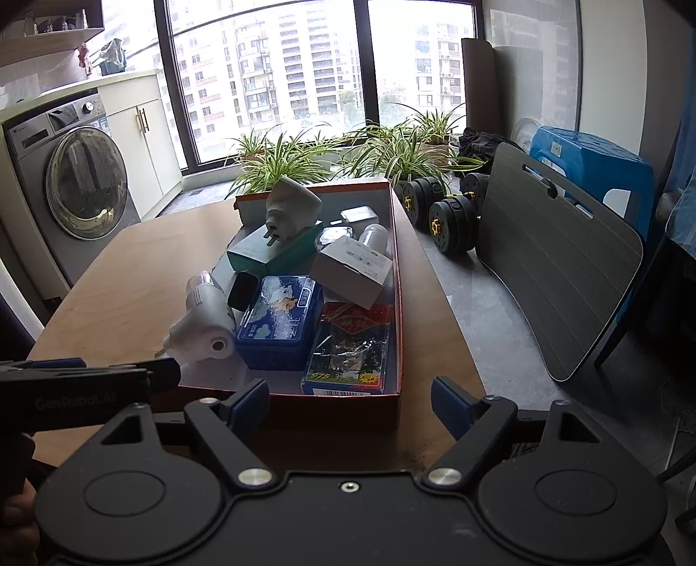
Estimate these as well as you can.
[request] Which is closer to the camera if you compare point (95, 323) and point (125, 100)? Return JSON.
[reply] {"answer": "point (95, 323)"}
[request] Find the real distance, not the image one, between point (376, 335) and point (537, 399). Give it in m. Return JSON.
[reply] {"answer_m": 0.542}
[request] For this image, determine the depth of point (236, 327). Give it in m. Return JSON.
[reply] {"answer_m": 0.263}
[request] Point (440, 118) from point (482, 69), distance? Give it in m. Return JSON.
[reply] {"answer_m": 0.379}
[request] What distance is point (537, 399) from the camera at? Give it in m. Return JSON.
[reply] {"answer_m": 0.593}
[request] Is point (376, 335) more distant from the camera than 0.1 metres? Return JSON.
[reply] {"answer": true}
